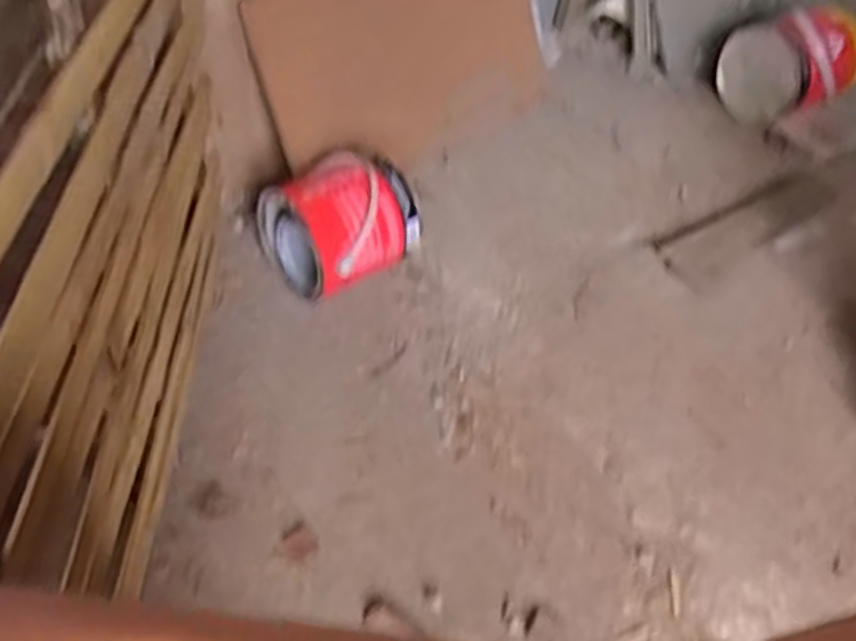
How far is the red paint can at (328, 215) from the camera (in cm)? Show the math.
Edges: (265, 256), (409, 185)
Physical size: about 20.9 cm
Apparent size = sqrt((409 - 265)^2 + (256 - 185)^2) = 161 px
Focal length: about 840 px
Depth = focal length * physical size / apparent size = 840 * 20.9 / 161 = 109.0 cm
